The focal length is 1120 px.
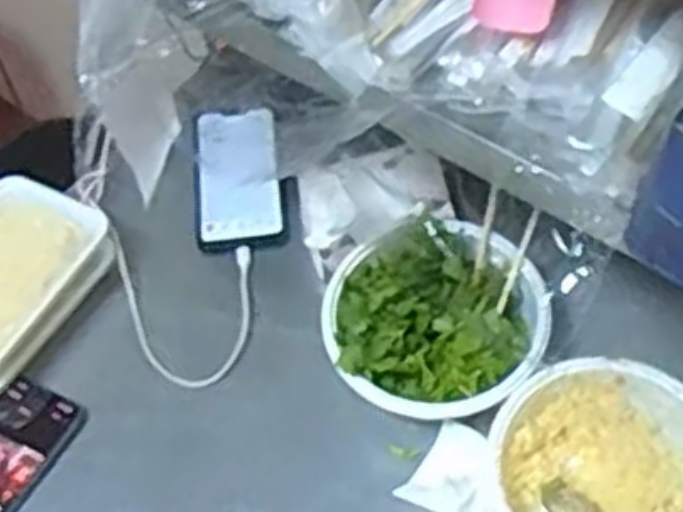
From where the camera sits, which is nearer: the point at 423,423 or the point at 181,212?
the point at 423,423

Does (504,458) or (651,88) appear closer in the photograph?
(651,88)

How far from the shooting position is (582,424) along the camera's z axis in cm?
84.4

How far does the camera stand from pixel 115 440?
90.1cm

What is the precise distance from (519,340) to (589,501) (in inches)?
5.23

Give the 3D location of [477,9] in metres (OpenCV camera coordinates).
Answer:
(0.092, -0.167, 0.755)

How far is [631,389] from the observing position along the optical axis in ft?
2.764

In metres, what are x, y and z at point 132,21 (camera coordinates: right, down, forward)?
(-0.138, -0.156, 0.758)

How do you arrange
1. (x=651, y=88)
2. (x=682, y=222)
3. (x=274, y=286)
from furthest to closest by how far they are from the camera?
(x=274, y=286) → (x=651, y=88) → (x=682, y=222)

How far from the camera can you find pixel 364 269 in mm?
895

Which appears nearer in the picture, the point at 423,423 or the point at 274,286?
the point at 423,423

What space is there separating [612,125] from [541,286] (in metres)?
0.238

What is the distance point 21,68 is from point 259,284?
1.367 metres

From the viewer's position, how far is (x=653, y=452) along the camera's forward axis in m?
0.823

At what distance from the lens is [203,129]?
3.476ft

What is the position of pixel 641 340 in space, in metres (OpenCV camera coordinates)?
(0.257, 0.073, 0.946)

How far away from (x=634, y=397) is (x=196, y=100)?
20.25 inches

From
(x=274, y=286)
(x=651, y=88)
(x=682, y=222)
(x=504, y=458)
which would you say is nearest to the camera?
(x=682, y=222)

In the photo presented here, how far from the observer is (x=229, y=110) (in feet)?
3.519

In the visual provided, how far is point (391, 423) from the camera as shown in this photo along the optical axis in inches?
34.54

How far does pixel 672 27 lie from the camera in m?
0.712

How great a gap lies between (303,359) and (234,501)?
0.127m

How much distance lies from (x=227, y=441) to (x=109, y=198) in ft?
0.879
